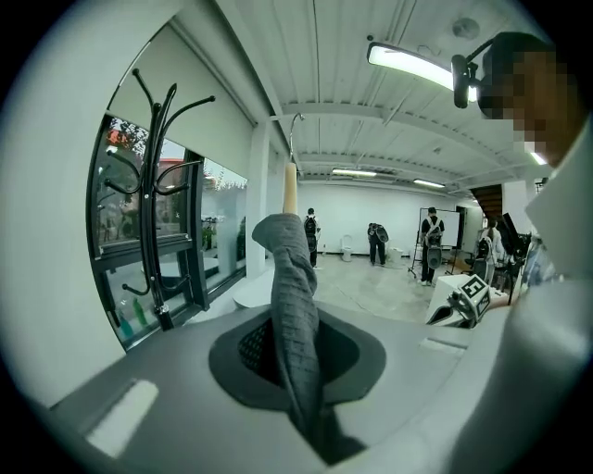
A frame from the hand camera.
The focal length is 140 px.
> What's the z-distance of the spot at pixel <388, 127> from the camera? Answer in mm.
about 1705 mm
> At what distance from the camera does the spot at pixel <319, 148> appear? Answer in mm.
about 2798 mm
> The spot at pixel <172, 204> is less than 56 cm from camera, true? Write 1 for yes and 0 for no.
0
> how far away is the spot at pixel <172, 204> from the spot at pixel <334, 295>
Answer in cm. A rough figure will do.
about 239 cm
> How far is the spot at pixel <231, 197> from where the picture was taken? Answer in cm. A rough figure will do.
about 149 cm
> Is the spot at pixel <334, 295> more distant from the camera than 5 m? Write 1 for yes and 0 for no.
0
